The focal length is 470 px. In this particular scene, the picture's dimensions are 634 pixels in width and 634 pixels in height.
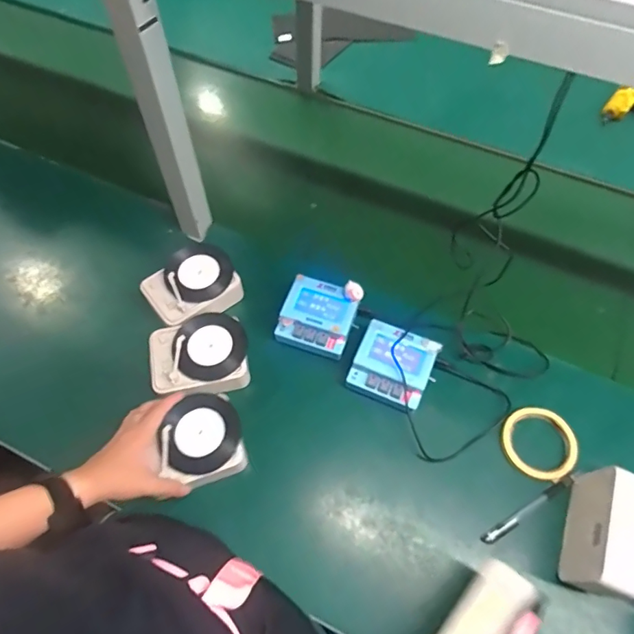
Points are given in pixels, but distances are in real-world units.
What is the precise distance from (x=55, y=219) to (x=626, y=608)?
1310 millimetres

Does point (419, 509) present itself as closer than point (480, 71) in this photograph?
Yes

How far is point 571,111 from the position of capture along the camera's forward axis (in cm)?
93.5

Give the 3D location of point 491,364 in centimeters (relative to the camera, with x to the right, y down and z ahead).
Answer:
(25.1, 6.8, 67.1)

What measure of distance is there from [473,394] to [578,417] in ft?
0.46

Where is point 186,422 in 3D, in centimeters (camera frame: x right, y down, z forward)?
(-16.5, 13.3, 59.1)

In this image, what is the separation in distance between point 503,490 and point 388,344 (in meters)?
0.24

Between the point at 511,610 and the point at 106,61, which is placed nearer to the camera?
the point at 511,610

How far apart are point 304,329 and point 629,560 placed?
453mm

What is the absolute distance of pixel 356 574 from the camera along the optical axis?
1.900 feet

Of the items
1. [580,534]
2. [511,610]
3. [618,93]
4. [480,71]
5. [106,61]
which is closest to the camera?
[511,610]

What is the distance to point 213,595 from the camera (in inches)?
14.84

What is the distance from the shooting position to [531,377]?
26.14 inches

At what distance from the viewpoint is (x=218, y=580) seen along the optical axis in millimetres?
389

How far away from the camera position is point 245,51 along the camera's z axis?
1.27m

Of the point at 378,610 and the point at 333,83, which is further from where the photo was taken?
the point at 333,83

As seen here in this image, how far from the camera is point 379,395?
2.090 feet

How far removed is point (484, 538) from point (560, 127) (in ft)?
2.56

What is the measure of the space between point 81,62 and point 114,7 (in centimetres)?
89.1

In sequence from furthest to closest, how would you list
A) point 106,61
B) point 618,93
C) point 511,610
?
point 106,61, point 618,93, point 511,610

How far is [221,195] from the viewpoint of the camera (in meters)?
0.96

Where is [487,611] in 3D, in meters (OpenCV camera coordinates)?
(0.166, 0.287, 0.456)

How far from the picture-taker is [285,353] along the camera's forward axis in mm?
683
